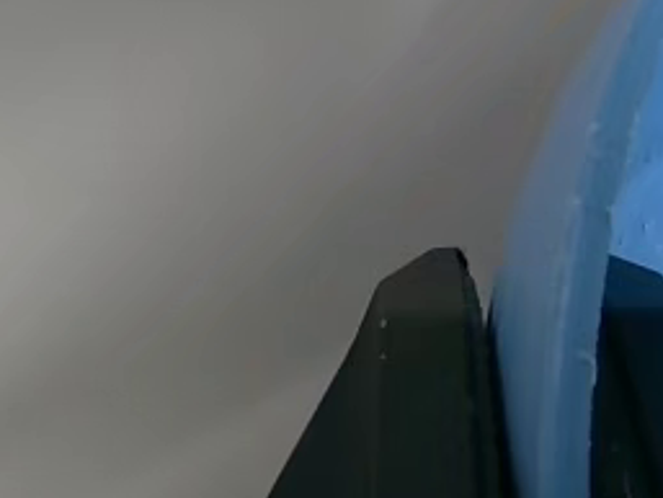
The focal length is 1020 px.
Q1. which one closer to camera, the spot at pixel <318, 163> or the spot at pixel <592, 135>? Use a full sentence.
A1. Looking at the spot at pixel <318, 163> and the spot at pixel <592, 135>, the camera sits closer to the spot at pixel <592, 135>.

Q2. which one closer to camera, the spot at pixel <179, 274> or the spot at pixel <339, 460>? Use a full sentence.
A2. Looking at the spot at pixel <179, 274> and the spot at pixel <339, 460>, the camera sits closer to the spot at pixel <339, 460>.

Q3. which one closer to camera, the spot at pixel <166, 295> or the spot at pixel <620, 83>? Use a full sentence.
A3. Looking at the spot at pixel <166, 295> and the spot at pixel <620, 83>, the camera sits closer to the spot at pixel <620, 83>.

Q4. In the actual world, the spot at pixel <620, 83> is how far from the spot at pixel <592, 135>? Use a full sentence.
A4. In the real scene, the spot at pixel <620, 83> and the spot at pixel <592, 135> are separated by 4mm, point to point.

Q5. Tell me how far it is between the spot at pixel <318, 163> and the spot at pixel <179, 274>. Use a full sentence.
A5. The straight-line distance between the spot at pixel <318, 163> and the spot at pixel <179, 274> is 23mm.

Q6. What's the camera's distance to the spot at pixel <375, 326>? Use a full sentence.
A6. Measured from the camera, the spot at pixel <375, 326> is 75mm away.

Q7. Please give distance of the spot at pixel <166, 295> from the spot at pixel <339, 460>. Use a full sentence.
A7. The vector from the spot at pixel <166, 295> to the spot at pixel <339, 460> has a length of 58mm.

